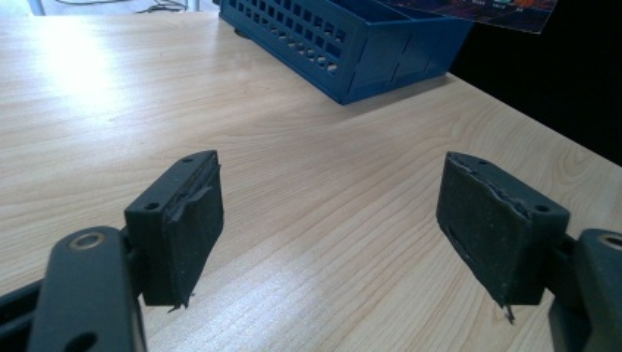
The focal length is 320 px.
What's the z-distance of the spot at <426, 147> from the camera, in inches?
I'd estimate 13.0 in.
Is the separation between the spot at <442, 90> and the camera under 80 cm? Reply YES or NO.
YES
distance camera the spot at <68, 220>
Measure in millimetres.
Close to 183 mm.
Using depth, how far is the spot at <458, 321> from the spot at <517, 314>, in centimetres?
Straight line: 4.6 cm.
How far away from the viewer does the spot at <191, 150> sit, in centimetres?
The spot at <191, 150> sits about 24.9 cm away.
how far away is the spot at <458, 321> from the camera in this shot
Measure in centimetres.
Estimated at 19.3 cm.
